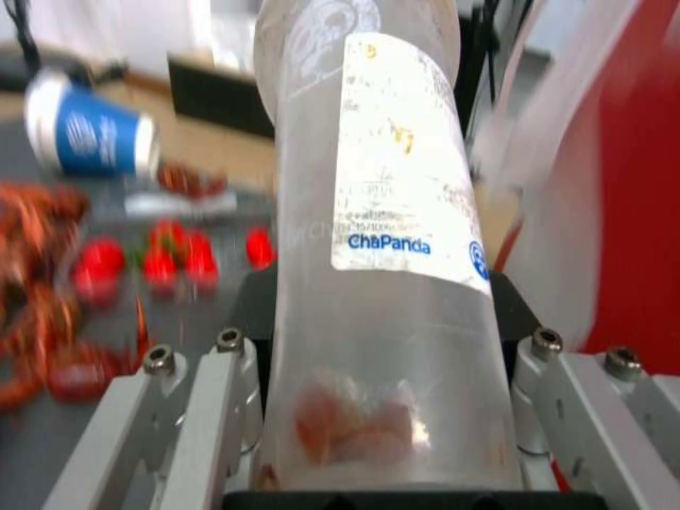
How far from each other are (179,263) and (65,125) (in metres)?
0.209

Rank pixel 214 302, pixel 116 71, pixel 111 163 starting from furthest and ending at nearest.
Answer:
pixel 116 71, pixel 111 163, pixel 214 302

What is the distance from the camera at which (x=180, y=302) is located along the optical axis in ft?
1.090

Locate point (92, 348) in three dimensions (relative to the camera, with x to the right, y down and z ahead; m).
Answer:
(-0.201, 0.052, 0.276)

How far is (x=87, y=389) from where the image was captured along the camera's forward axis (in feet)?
0.830

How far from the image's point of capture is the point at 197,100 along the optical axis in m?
0.603

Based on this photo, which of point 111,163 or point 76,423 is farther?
point 111,163

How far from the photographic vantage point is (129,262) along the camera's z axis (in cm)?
34.7

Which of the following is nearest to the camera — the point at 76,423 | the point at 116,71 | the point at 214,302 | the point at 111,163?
the point at 76,423

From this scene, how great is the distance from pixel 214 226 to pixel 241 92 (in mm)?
249

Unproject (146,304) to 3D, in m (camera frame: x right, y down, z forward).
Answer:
(-0.182, 0.029, 0.321)

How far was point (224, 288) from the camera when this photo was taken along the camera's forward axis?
356 millimetres

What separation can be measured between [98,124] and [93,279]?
7.33 inches

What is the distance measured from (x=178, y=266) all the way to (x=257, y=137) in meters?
0.332

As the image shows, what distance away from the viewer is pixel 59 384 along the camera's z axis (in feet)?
0.831

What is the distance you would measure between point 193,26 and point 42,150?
342mm

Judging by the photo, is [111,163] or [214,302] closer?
[214,302]

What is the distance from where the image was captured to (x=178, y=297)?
0.334 m

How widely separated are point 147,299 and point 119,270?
0.041 metres

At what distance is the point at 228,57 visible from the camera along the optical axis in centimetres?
60.2

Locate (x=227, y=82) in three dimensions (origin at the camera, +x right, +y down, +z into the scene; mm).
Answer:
(-195, -233, 588)

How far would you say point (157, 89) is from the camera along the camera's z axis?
705 mm
